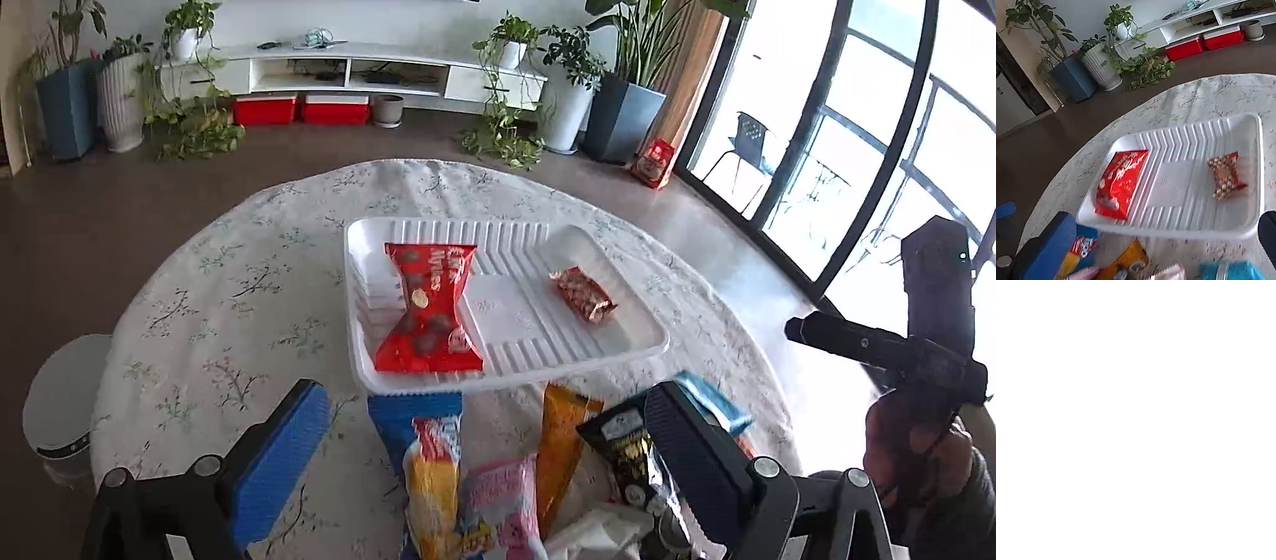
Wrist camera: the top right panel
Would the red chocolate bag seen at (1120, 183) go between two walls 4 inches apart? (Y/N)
Y
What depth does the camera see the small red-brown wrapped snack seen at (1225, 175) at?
0.286 metres
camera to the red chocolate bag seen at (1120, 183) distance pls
0.328 metres
